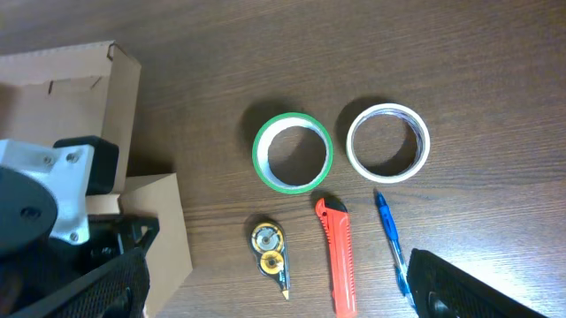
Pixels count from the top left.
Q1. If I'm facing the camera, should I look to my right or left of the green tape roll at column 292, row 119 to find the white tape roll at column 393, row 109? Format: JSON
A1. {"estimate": "left"}

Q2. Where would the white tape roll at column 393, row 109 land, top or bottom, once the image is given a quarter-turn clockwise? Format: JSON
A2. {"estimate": "bottom"}

